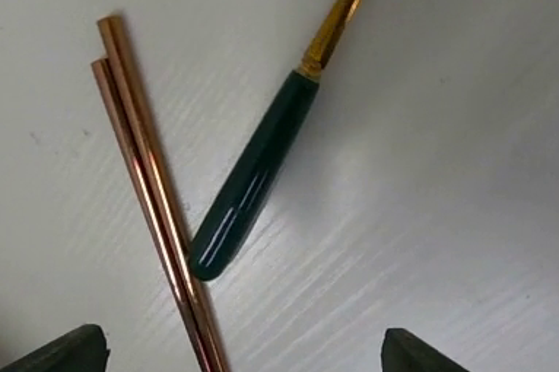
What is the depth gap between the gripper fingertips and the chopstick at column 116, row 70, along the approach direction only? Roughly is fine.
4 inches in the pointing direction.
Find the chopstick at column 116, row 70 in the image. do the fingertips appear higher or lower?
The fingertips are lower in the image.
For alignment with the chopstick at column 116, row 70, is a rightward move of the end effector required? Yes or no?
No.
